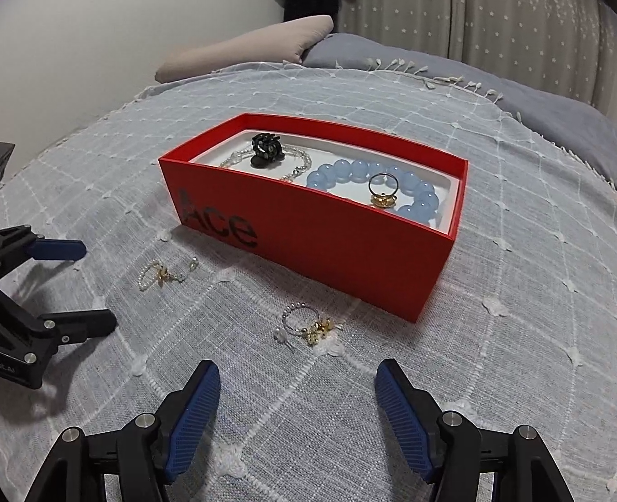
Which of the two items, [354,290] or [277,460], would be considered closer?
[277,460]

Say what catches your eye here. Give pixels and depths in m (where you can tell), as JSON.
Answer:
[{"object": "gold charm", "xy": [307, 324], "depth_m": 0.135}, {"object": "grey checked bedspread", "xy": [525, 335], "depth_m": 0.121}, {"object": "red open-topped box", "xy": [343, 263], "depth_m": 0.135}, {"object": "silver chain bracelet", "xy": [298, 162]}, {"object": "blue bead bracelet", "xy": [389, 181]}]

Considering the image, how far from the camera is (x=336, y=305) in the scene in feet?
0.47

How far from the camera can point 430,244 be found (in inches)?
4.01

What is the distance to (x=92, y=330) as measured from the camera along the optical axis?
12.1 centimetres

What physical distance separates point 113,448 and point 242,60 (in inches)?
38.89

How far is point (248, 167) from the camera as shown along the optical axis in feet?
0.62

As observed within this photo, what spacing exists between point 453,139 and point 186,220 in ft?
1.12

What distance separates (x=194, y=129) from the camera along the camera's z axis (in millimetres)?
366

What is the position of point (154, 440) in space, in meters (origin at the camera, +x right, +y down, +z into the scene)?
(-0.044, 0.052, 0.057)

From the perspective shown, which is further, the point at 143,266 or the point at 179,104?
the point at 179,104

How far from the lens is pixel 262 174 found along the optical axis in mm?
179

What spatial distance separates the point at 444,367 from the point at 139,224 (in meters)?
0.23

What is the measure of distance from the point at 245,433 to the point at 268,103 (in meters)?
0.47

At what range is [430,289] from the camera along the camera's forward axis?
115 millimetres

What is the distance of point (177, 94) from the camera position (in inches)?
24.20

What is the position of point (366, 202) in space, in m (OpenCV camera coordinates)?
(0.031, -0.026, 0.147)
